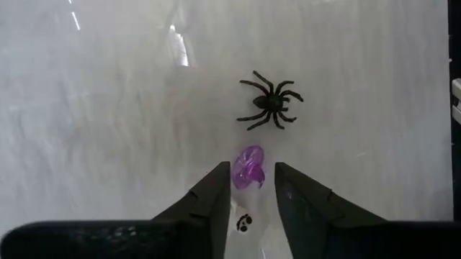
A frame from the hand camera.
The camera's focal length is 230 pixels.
To center the gripper's aim on the spider seen at x=268, y=101, which vertical direction in the camera picture?
=> Up
What's the range from the camera to the spider seen at x=268, y=101?
=> 11.8 centimeters
State the lateral offset of the spider seen at x=268, y=101 with respect to the gripper tips.
=> Right by 0.8 centimeters
